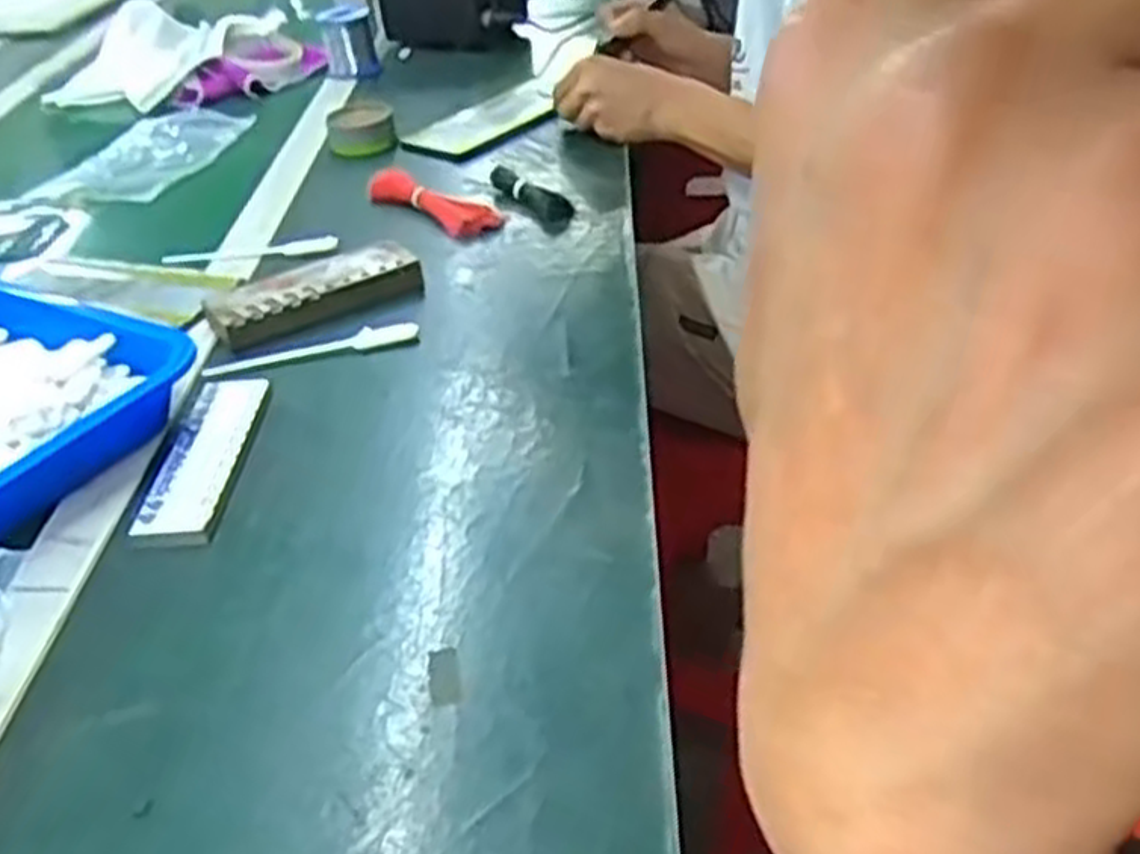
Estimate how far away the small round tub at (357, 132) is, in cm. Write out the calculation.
Edge pixels: (327, 129), (395, 129)
Actual size ≈ 6.4 cm
Apparent size = 395 − 327 = 68 px
Focal length ≈ 1060 px
Distance from the camera = focal length × actual size ÷ apparent size = 1060 × 6.4 ÷ 68 = 99.8 cm
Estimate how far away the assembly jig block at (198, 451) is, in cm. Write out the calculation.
Edge pixels: (241, 379), (162, 545)
Actual size ≈ 10.7 cm
Apparent size = √((241 − 162)² + (545 − 379)²) = 184 px
Distance from the camera = focal length × actual size ÷ apparent size = 1060 × 10.7 ÷ 184 = 61.6 cm
